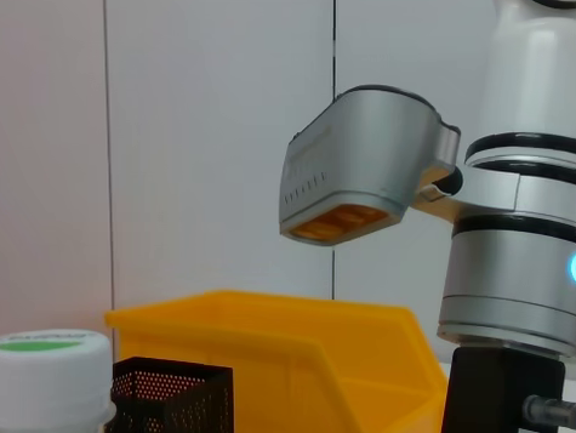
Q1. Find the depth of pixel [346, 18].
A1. It's 0.900 m away.

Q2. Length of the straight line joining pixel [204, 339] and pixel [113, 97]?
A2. Estimated: 0.225 m.

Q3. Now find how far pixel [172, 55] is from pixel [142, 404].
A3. My estimate is 0.380 m.

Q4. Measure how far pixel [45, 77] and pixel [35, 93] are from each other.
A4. I get 0.016 m.

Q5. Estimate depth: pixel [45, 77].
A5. 0.536 m from the camera.

